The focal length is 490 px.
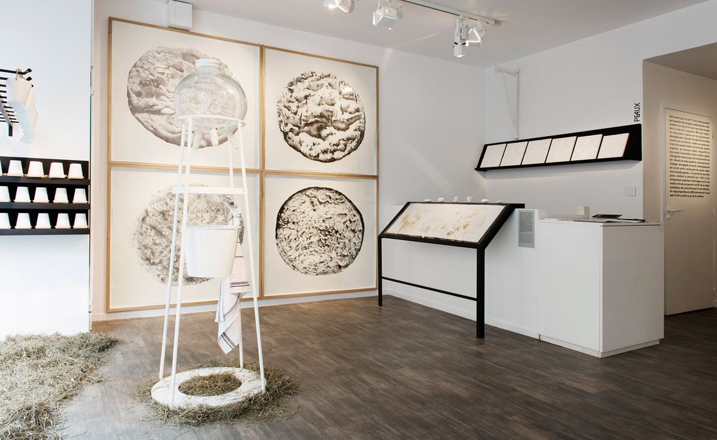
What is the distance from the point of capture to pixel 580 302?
3.88 metres

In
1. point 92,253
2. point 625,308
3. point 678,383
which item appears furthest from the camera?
point 92,253

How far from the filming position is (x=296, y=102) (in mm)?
5711

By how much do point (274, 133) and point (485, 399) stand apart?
12.4 ft

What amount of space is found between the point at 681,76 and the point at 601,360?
12.7 ft

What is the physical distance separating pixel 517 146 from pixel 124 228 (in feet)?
16.3

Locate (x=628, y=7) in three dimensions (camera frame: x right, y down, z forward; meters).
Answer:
(2.71, -2.13, 4.89)

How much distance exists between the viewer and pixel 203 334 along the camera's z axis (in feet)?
14.2

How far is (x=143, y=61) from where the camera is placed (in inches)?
192

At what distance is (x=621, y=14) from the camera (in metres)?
5.09

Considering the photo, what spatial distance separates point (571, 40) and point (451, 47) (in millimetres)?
1441

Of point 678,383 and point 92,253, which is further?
point 92,253

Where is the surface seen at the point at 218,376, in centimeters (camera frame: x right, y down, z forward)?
(-87, 98, 305)

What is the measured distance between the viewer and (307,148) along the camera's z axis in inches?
228

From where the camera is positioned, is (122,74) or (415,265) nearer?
(122,74)

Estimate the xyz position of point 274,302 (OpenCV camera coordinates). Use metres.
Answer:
(-0.96, 0.95, 5.61)

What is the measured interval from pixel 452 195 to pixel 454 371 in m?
3.87

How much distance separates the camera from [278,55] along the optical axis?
560cm

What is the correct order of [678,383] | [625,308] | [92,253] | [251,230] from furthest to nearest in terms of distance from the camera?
1. [251,230]
2. [92,253]
3. [625,308]
4. [678,383]

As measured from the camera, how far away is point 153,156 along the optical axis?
4.93 meters

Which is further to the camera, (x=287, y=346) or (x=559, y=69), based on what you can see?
(x=559, y=69)

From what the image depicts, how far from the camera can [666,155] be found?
549cm

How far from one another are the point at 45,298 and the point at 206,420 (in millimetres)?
2323
